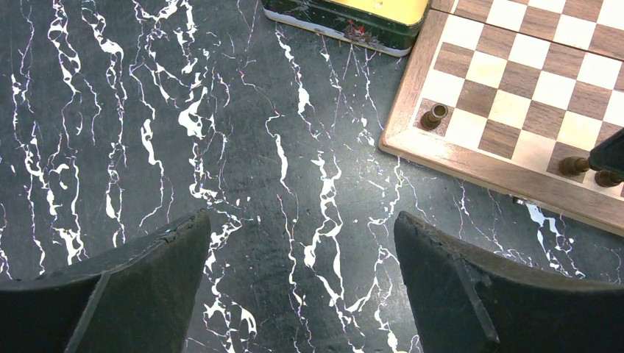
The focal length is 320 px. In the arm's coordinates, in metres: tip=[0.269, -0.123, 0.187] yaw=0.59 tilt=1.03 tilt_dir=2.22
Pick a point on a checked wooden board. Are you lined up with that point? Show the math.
Checked wooden board: pixel (527, 82)
Spot straight below the gripper: (320, 222)
Gap right in the image ≈ 0.193 m
Gap up in the image ≈ 0.126 m
Image right, in the arm's axes = (cos(yaw), sin(yaw)) = (cos(0.59), sin(0.59)) = (0.831, 0.556)
Image up, in the arm's axes = (-sin(yaw), cos(yaw)) = (-0.556, 0.831)
Move = gap right × image right + gap up × image up = 0.193 × (0.831, 0.556) + 0.126 × (-0.556, 0.831) = (0.090, 0.212) m
Goal = tip + move = (0.269, -0.123) + (0.090, 0.212) = (0.359, 0.089) m
Distance to move = √(0.090² + 0.212²) = 0.230 m
Lined up (within 0.02 m)? 0.230 ≥ 0.02, so no
